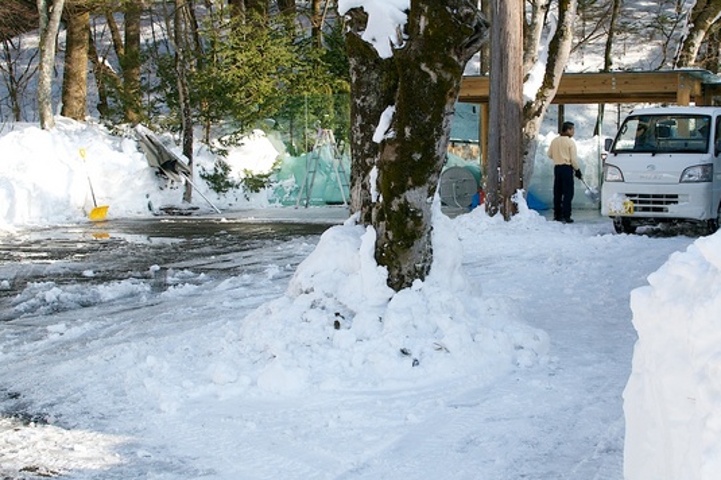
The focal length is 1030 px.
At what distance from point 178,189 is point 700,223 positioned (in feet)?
41.3

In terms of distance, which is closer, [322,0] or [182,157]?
[182,157]

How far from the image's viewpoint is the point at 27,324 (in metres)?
9.47

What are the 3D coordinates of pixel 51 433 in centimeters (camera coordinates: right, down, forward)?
(-181, 113, 611)

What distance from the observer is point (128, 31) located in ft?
102

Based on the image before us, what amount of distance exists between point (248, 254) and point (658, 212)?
6.36 metres

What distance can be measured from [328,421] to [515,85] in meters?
10.8

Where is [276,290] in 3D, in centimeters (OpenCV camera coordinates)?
(-87, 52, 1072)

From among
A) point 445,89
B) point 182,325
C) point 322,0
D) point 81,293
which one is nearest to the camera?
point 445,89

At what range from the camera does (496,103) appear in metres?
16.0

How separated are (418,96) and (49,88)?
18.9 m

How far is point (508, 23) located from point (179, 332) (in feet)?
28.8

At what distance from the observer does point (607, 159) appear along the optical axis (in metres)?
16.4

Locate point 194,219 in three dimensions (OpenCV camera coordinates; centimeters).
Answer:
(-339, -43, 2123)

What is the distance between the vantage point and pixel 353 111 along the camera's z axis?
8018mm

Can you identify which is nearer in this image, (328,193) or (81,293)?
(81,293)

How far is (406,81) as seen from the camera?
7328mm

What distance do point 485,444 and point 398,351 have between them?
4.67ft

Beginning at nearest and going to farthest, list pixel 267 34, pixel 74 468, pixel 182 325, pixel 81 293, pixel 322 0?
pixel 74 468 → pixel 182 325 → pixel 81 293 → pixel 267 34 → pixel 322 0

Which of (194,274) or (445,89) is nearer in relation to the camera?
(445,89)

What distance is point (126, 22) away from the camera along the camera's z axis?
31387 mm

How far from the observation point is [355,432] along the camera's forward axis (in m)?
5.86

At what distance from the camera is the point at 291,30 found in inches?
1138
